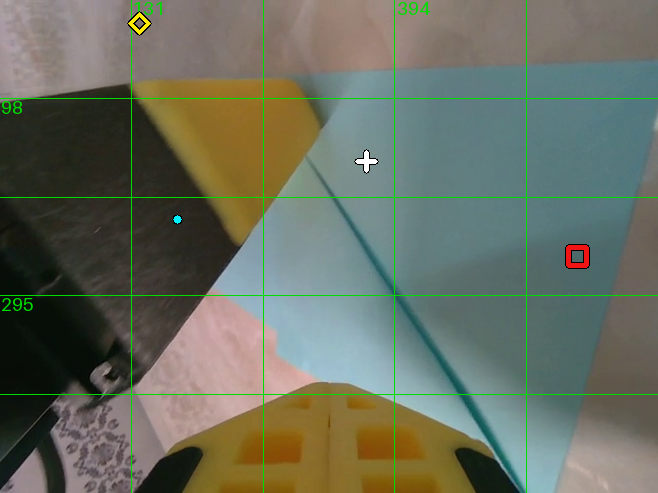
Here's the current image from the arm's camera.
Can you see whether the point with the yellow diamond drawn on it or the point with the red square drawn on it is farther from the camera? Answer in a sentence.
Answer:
The point with the yellow diamond drawn on it is more distant.
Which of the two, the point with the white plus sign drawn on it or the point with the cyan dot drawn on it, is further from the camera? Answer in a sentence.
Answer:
Probably the point with the white plus sign drawn on it.
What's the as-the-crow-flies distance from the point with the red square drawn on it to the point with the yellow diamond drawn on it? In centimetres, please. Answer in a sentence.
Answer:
My estimate is 17.6 centimetres.
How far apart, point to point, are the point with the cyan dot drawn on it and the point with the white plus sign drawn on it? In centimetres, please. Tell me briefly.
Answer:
Somewhere around 4.7 centimetres.
